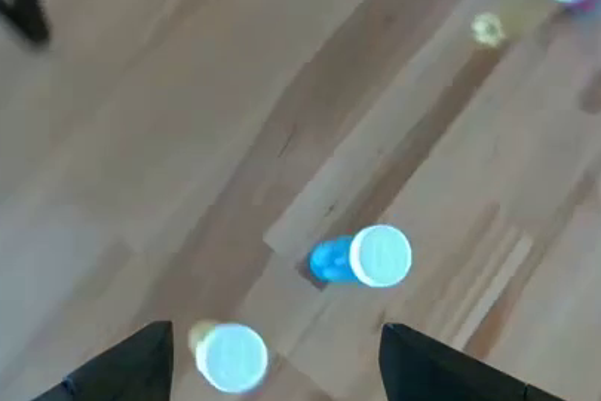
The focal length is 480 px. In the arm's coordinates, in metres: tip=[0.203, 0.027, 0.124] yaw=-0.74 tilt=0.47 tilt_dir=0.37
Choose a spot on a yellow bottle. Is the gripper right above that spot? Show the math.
Yellow bottle: at (233, 357)
Spot straight below the gripper: (222, 324)
Gap right in the image ~ 0.005 m
Gap up in the image ~ -0.013 m
Image right, in the arm's axes = (cos(yaw), sin(yaw)) = (cos(-0.74), sin(-0.74)) = (0.738, -0.674)
Image up, in the arm's axes = (-sin(yaw), cos(yaw)) = (0.674, 0.738)
Move = gap right * image right + gap up * image up = 0.005 * (0.738, -0.674) + (-0.013) * (0.674, 0.738) = (-0.005, -0.013) m
New position = tip + move = (0.203, 0.027) + (-0.005, -0.013) = (0.198, 0.014) m
Length of the move = sqrt((-0.005)**2 + (-0.013)**2) = 0.014 m
Lined up (within 0.02 m)? 0.014 < 0.02, so yes
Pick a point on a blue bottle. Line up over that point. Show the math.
Blue bottle: at (362, 259)
Spot straight below the gripper: (222, 324)
Gap right in the image ~ 0.061 m
Gap up in the image ~ 0.027 m
Image right, in the arm's axes = (cos(yaw), sin(yaw)) = (cos(-0.74), sin(-0.74)) = (0.738, -0.674)
Image up, in the arm's axes = (-sin(yaw), cos(yaw)) = (0.674, 0.738)
Move = gap right * image right + gap up * image up = 0.061 * (0.738, -0.674) + 0.027 * (0.674, 0.738) = (0.063, -0.021) m
New position = tip + move = (0.203, 0.027) + (0.063, -0.021) = (0.266, 0.006) m
Length of the move = sqrt(0.063**2 + (-0.021)**2) = 0.066 m
Lined up before the move (within 0.02 m)? 0.066 >= 0.02, so no
